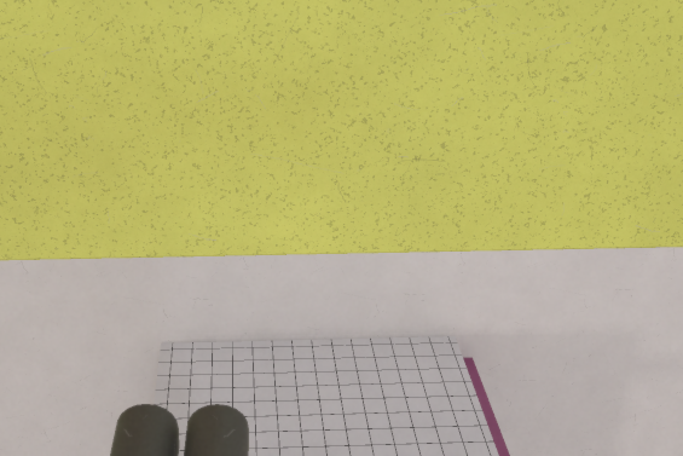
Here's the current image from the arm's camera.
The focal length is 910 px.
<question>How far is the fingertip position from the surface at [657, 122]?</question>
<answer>31.4 centimetres</answer>
